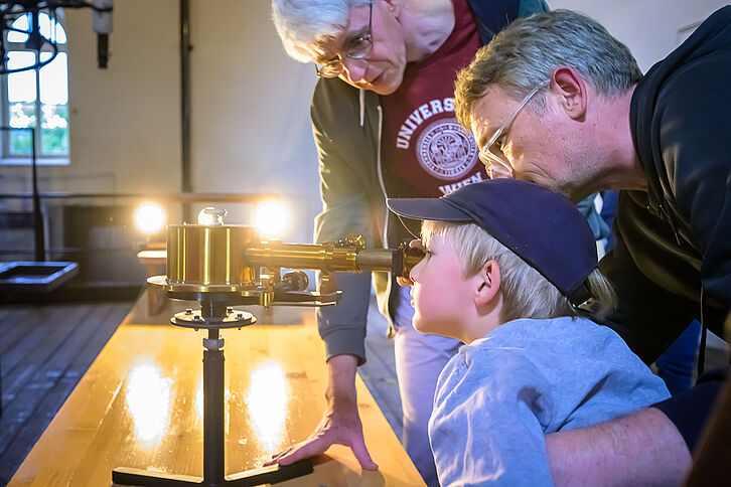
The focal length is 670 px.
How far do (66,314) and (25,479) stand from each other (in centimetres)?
511

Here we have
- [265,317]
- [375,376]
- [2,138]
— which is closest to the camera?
[265,317]

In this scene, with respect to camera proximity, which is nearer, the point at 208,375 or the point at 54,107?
the point at 208,375

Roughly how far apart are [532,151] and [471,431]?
0.43 m

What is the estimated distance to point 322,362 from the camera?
1.54 metres

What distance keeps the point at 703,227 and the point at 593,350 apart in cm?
19

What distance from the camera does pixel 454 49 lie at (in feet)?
4.64

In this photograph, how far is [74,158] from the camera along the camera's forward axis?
654cm

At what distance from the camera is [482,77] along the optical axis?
905 mm

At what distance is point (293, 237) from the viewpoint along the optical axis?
6.37 meters

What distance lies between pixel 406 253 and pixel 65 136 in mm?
7220

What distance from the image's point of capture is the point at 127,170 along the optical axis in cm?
657

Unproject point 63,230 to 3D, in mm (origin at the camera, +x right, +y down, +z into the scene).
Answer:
(-2874, -120, 6379)

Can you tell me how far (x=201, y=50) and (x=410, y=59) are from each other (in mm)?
5499

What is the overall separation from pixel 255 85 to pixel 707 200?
6165 mm

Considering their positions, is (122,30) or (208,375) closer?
(208,375)

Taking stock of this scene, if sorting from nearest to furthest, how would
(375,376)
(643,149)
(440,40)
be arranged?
1. (643,149)
2. (440,40)
3. (375,376)

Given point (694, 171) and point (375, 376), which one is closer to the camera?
point (694, 171)

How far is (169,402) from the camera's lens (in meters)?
1.22

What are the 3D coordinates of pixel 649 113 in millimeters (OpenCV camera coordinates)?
(303, -139, 713)

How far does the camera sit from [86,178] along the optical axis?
21.5 ft

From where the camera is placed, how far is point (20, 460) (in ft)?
8.23

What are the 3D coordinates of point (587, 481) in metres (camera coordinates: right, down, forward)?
(0.19, 0.20, 0.57)
